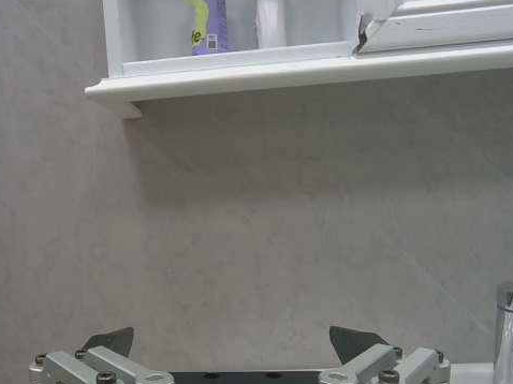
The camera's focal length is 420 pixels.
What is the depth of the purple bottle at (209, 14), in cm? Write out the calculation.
True size ≈ 3.8 cm
Opposite edges: (194, 15), (225, 13)
Apparent size = sqrt((225 - 194)^2 + (15 - 13)^2) = 31 px
Distance from the camera = focal length * true size / apparent size = 420 * 3.8 / 31 = 51.5 cm
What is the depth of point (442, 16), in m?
0.427
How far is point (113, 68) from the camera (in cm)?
48.1
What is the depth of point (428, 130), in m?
0.548
